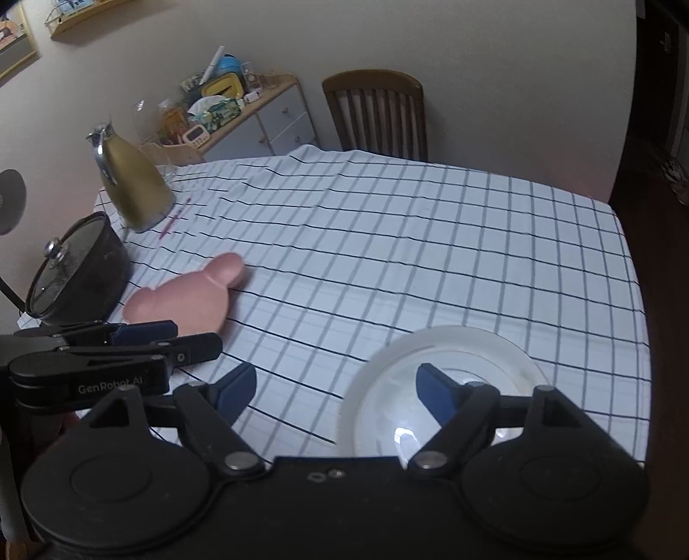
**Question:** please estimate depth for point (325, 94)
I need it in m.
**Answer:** around 1.104 m

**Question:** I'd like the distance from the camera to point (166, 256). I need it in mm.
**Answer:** around 569 mm

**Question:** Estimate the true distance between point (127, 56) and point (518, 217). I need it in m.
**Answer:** around 1.299 m

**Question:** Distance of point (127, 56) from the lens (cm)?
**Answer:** around 71.9 cm

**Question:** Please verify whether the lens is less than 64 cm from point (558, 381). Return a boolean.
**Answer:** true

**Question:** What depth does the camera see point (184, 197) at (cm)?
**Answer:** around 70.7 cm

